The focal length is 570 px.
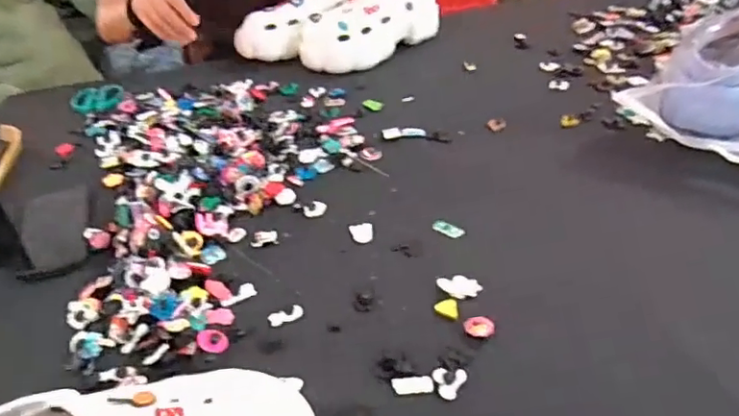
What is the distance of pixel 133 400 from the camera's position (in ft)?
1.252

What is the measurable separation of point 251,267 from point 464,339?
0.757ft

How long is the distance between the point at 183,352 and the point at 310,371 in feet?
0.378

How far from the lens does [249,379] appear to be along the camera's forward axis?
0.424m

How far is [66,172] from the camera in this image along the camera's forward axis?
0.811 m

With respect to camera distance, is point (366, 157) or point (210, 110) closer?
point (366, 157)

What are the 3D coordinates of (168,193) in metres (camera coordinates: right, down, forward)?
(-0.230, -0.016, 0.636)

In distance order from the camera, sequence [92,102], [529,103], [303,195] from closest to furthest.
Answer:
1. [303,195]
2. [529,103]
3. [92,102]

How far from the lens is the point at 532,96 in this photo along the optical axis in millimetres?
829

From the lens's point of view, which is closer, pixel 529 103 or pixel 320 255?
pixel 320 255

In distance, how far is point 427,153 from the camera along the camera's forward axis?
0.749 meters

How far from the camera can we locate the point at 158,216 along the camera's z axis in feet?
2.002

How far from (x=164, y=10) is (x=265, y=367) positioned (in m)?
0.620

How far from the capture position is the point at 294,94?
893 millimetres

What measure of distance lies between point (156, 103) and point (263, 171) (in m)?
0.284

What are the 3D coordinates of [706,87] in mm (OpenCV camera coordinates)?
(400, -142, 704)

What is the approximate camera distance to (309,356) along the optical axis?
1.643ft

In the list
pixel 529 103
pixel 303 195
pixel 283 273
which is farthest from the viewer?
pixel 529 103

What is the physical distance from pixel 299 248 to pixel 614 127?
1.462 ft

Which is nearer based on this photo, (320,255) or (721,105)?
(320,255)

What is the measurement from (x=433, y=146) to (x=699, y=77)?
313 millimetres

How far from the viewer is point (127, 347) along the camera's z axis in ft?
1.668

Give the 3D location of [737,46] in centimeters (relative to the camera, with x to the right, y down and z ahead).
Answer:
(40.4, -17.8, 65.5)
